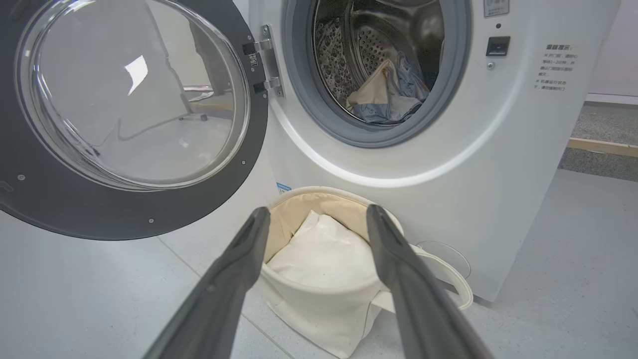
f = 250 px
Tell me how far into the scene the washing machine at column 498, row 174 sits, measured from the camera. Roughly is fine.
335 millimeters.
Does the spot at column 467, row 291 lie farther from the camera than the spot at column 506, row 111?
Yes
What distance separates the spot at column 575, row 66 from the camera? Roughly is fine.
233 millimeters or so.
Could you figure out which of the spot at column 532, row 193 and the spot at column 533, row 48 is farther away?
My answer is the spot at column 532, row 193.
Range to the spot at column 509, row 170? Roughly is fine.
I'd estimate 323 millimeters.
